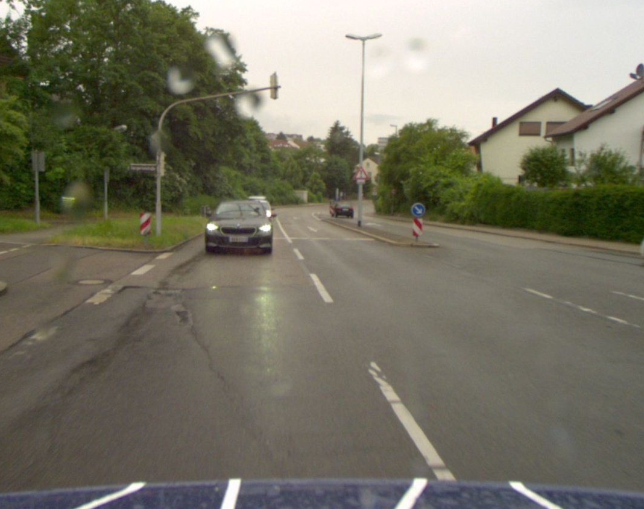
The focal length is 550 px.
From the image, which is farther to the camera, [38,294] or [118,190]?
[118,190]

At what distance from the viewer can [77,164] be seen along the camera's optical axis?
30621 millimetres

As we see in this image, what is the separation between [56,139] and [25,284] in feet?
86.6

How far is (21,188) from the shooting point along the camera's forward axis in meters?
27.7

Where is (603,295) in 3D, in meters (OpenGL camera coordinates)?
(4.58, -0.64, -10.25)

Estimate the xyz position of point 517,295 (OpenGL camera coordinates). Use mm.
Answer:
(3028, -630, -9660)

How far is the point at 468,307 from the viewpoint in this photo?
8.66 meters

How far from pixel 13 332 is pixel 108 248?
8763mm

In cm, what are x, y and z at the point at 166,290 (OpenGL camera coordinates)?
(-291, -65, -975)

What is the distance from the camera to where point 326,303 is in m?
8.53

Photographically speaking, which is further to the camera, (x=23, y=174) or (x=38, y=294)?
(x=23, y=174)

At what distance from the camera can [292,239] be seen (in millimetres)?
21673

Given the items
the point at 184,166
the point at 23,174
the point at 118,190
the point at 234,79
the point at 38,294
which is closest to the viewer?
the point at 38,294

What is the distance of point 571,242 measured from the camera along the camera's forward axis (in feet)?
78.8

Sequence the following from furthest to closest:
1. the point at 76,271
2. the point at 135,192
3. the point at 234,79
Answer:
the point at 234,79 → the point at 135,192 → the point at 76,271

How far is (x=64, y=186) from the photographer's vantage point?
30.3 metres

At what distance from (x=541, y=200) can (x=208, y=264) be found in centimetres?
2238

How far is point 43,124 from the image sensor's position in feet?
95.1

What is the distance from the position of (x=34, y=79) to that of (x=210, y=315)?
30772 millimetres

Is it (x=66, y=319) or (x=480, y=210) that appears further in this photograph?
(x=480, y=210)

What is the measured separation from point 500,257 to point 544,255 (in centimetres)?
192

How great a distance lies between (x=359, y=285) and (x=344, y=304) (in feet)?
6.53

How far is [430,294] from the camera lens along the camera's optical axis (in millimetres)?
9667
